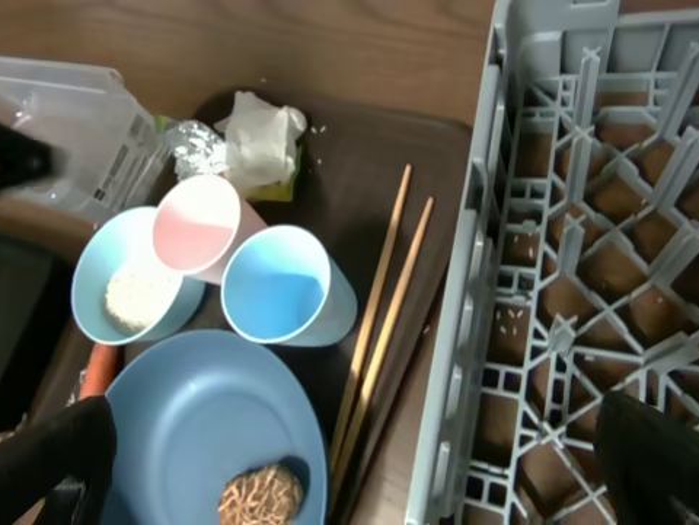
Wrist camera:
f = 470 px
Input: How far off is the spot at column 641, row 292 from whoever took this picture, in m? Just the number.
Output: 0.295
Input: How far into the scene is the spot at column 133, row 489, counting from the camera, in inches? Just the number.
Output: 14.4
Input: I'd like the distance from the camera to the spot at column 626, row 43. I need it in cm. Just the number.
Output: 31.4
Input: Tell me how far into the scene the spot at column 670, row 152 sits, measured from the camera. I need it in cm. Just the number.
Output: 31.5
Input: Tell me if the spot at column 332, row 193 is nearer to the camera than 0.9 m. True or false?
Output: true
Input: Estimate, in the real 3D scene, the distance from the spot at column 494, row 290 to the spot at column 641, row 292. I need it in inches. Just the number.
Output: 3.5
